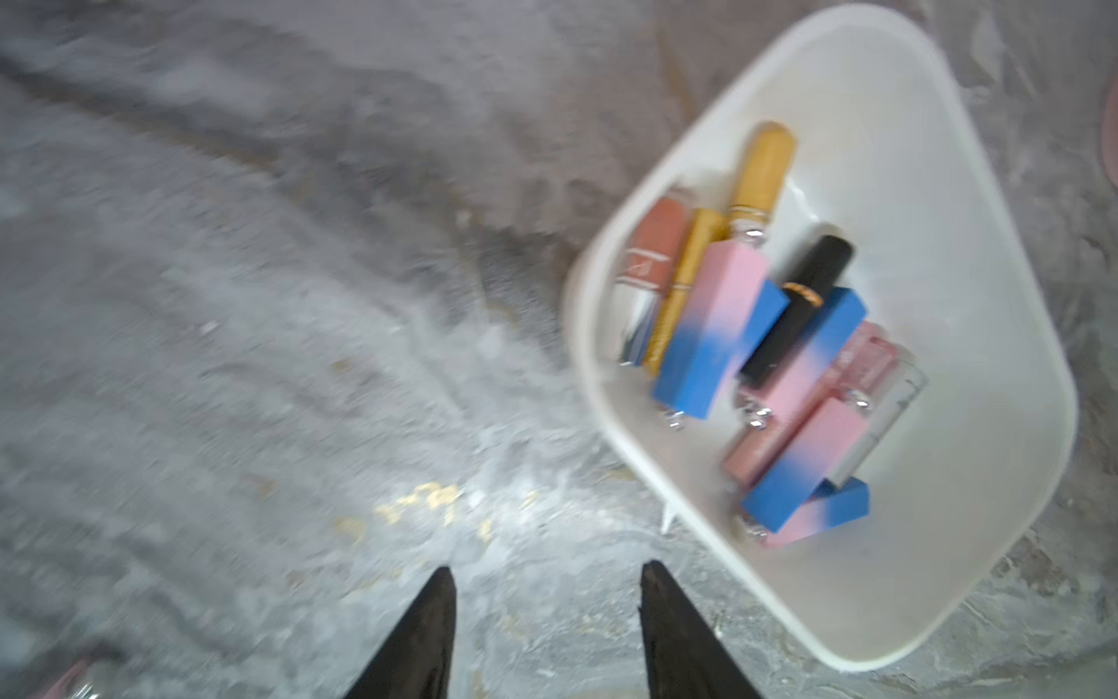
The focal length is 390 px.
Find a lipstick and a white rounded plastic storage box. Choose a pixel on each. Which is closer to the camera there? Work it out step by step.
Lipstick: pixel (809, 285), depth ≈ 19.4 cm
White rounded plastic storage box: pixel (891, 173), depth ≈ 17.4 cm
Depths: 17.4 < 19.4
Answer: white rounded plastic storage box
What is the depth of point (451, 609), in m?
0.087
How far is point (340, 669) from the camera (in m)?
0.196
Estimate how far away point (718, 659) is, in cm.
6.4
